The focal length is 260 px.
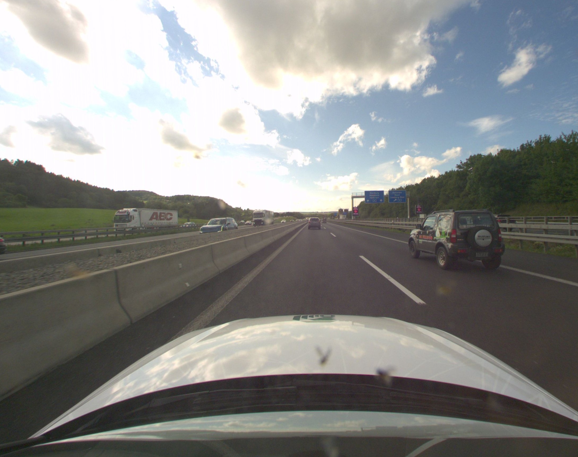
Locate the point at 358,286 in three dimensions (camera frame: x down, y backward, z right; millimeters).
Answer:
(1273, -5669, 1555)

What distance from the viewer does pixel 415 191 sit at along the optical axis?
75593 millimetres

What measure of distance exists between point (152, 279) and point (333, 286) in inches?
138

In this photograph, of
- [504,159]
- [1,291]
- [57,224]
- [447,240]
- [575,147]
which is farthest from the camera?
[57,224]

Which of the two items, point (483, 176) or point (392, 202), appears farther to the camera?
point (392, 202)

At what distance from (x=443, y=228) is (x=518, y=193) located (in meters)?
44.5

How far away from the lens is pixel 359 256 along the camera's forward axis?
10.2 meters

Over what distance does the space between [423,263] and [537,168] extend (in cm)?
4373

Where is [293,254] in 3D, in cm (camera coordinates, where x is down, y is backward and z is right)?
(109, -1116, 24)

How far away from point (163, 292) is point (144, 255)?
7.28 ft

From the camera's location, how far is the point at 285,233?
24.1 metres

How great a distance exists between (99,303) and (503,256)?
7912 millimetres

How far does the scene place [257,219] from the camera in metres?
61.2

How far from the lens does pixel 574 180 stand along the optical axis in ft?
92.4

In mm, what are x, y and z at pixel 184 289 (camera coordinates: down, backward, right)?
(1230, -5618, -2128)

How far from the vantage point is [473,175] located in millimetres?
42036

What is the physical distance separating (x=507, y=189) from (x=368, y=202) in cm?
3511

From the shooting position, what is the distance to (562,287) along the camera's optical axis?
5.02 metres

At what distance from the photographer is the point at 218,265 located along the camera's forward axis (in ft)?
25.2

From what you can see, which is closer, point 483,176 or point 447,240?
point 447,240

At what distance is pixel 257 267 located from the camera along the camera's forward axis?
27.1 ft

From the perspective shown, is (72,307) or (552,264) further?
(552,264)

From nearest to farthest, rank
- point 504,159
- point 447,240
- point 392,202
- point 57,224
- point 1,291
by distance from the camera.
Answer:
point 1,291, point 447,240, point 504,159, point 392,202, point 57,224
